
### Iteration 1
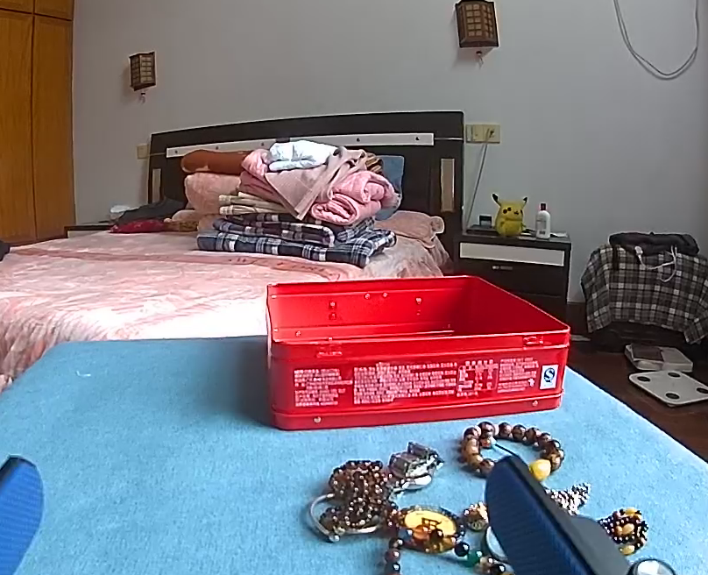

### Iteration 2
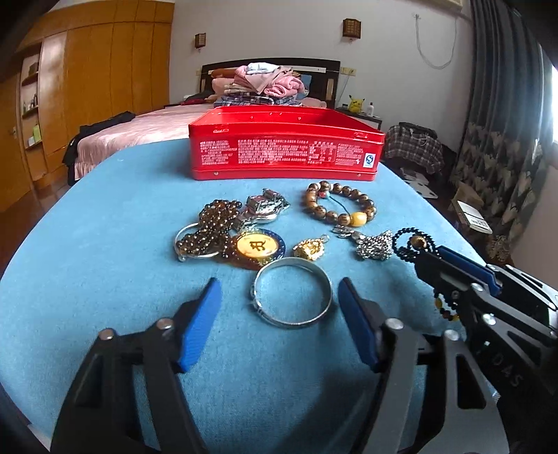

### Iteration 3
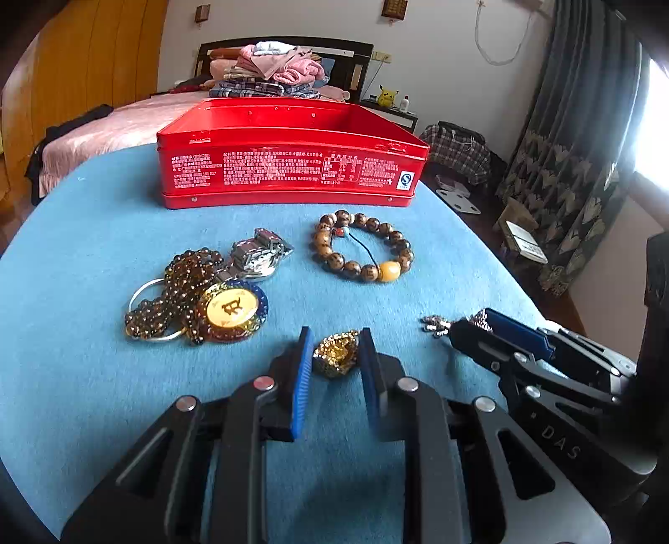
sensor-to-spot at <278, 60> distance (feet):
3
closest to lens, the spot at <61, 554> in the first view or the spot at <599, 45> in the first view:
spot at <61, 554> in the first view
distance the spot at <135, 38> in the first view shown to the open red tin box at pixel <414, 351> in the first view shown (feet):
12
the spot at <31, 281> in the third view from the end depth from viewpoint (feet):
4
